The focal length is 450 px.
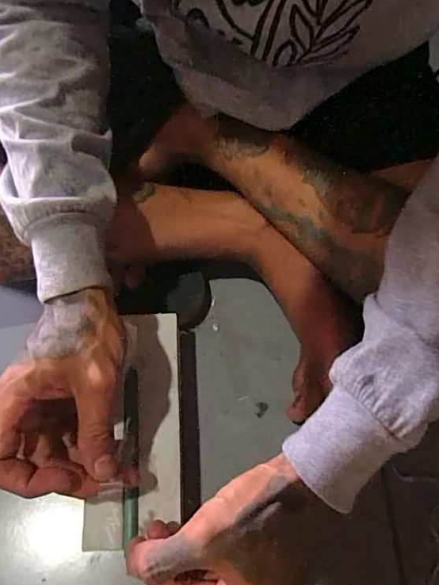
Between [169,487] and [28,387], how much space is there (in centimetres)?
12.9

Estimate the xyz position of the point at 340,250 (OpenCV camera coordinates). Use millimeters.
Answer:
(91, -30, 346)

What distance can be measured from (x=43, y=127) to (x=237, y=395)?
0.858ft

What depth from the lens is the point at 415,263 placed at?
0.880 ft

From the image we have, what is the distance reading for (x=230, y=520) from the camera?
0.232 metres

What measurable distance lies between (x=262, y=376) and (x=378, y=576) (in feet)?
0.586

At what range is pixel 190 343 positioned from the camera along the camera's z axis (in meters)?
0.421

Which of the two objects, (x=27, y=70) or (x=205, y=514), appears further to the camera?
(x=27, y=70)

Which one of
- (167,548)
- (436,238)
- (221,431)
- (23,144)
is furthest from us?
(221,431)

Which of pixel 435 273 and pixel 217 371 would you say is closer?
pixel 435 273

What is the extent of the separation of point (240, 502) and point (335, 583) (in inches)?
6.29

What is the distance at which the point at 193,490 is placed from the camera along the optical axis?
354 millimetres

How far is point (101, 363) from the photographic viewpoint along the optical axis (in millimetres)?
277

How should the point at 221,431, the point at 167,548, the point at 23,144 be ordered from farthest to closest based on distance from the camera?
the point at 221,431
the point at 23,144
the point at 167,548

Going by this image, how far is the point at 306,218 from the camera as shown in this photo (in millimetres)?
364

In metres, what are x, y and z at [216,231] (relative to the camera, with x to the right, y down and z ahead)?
(-0.003, -0.052, 0.406)

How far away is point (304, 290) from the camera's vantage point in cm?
37.4

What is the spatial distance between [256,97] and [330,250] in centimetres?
13.2

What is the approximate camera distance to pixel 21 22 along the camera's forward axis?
31.0 cm

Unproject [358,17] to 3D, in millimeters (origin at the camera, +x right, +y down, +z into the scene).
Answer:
(79, -156, 270)

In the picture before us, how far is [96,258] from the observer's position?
313 millimetres

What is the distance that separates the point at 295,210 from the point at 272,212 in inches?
0.87

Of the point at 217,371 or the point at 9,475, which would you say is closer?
the point at 9,475
